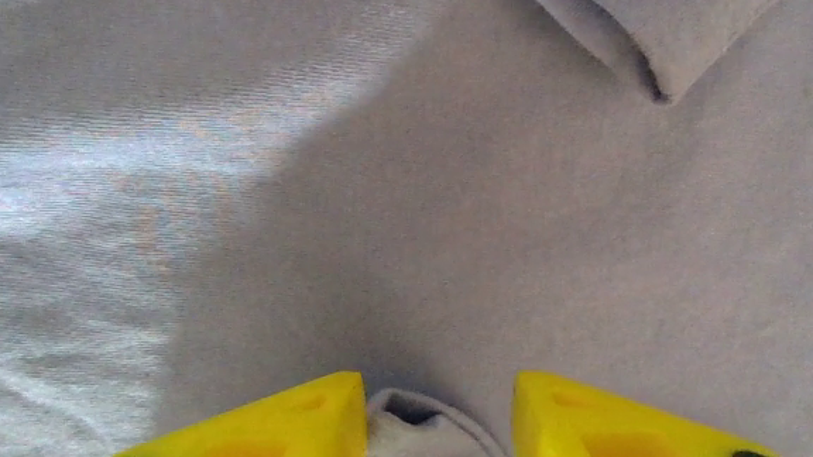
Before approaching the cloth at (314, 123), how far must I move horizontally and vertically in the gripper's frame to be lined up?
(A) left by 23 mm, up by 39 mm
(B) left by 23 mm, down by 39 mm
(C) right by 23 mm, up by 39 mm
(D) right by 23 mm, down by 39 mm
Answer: A
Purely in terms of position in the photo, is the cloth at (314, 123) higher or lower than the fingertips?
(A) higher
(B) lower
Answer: A
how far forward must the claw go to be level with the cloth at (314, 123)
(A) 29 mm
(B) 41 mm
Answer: A
